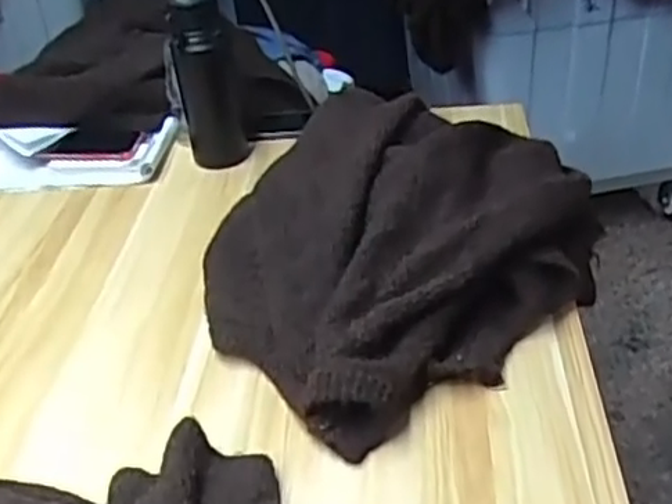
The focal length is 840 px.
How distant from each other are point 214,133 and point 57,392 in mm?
424

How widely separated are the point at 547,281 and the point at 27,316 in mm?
604

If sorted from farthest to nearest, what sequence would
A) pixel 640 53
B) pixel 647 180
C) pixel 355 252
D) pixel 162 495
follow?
pixel 647 180 → pixel 640 53 → pixel 355 252 → pixel 162 495

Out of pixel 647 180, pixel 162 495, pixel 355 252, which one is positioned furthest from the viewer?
pixel 647 180

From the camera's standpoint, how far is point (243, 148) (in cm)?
127.7

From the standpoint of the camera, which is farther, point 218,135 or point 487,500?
point 218,135

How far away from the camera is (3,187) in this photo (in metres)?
1.20

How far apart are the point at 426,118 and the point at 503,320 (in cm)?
26.6

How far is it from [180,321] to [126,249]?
0.14 metres

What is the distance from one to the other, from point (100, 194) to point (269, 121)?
280 mm

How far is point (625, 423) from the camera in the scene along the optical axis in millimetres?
1655

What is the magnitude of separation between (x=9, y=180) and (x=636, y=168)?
1.52 meters

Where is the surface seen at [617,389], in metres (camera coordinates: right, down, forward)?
(0.580, 0.284, 1.705)

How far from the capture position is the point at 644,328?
1.85m

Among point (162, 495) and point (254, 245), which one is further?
point (254, 245)

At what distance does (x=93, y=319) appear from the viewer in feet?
3.82

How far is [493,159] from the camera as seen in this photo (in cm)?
94.0

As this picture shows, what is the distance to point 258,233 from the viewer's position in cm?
92.7

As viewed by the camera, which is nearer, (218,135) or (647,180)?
(218,135)

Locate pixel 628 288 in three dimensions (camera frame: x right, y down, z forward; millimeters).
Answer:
(696, 87, 1967)

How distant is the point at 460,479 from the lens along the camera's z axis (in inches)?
28.80

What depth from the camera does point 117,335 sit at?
118.6 centimetres

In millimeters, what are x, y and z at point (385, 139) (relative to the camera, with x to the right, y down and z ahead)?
(54, -123, 906)
